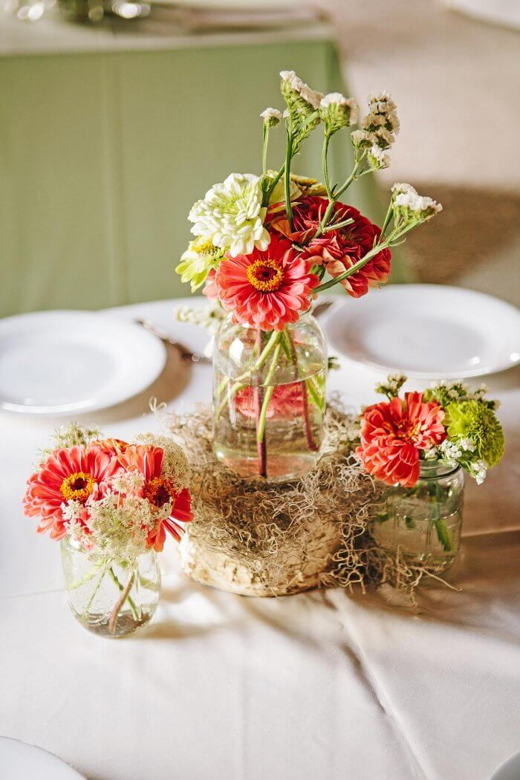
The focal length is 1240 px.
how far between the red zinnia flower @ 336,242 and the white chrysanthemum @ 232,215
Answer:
86 mm
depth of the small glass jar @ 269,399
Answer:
1064 mm
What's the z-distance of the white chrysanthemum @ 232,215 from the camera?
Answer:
959 mm
